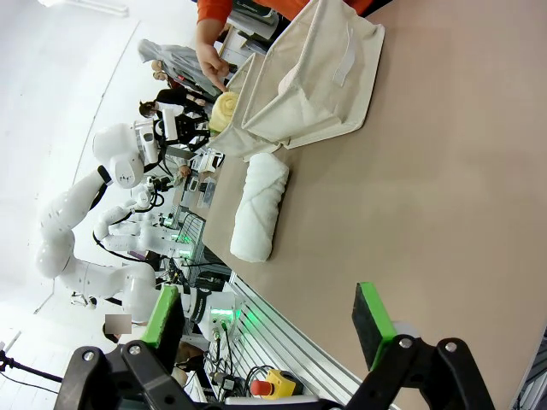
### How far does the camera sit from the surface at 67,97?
4069 millimeters

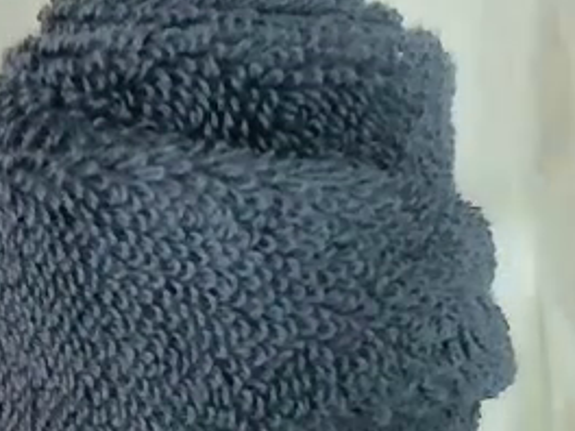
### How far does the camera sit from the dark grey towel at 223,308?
74 millimeters

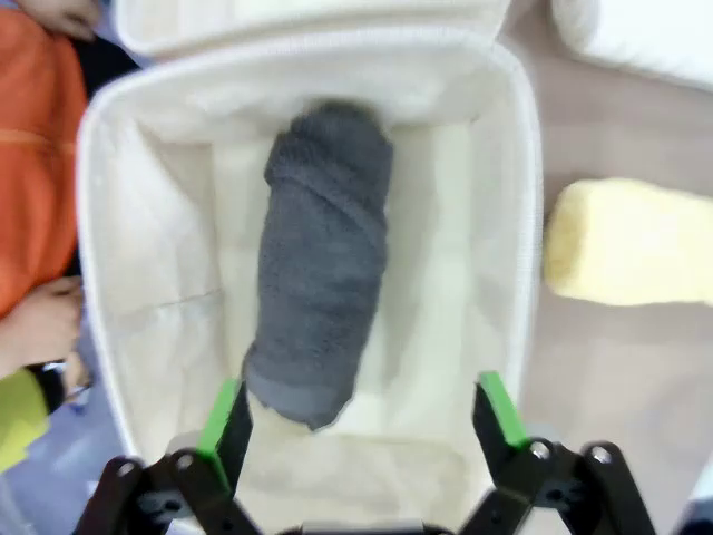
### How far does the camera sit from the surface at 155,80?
161 millimeters

